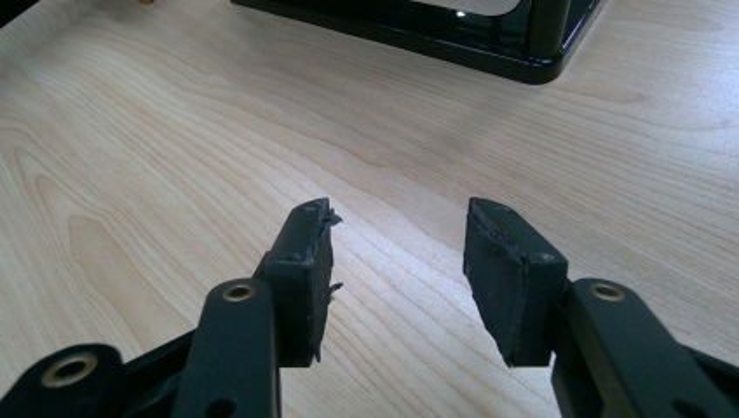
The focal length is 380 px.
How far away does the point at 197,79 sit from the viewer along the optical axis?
10.53 inches

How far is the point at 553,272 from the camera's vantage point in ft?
0.234

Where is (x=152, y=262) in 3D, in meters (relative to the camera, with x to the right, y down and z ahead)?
(-0.113, 0.028, 0.198)

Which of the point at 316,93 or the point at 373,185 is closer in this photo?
the point at 373,185

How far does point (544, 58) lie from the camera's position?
187 millimetres

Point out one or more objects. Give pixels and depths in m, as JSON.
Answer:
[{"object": "black shoe rack", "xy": [488, 40], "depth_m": 0.202}]

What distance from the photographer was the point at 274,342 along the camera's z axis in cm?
6.1

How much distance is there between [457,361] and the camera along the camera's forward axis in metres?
0.141

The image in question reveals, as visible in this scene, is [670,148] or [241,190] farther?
[241,190]

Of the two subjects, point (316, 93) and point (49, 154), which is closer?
point (316, 93)

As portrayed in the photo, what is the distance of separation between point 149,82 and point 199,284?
0.598 ft

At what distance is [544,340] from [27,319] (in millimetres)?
252

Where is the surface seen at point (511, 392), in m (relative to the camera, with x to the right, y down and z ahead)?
(0.051, 0.064, 0.132)

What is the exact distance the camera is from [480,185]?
0.174m

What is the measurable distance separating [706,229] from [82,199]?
1.055 ft

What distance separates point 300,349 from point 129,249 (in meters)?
0.173

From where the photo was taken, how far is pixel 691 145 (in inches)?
6.29

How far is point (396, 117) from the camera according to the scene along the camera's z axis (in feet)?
0.677
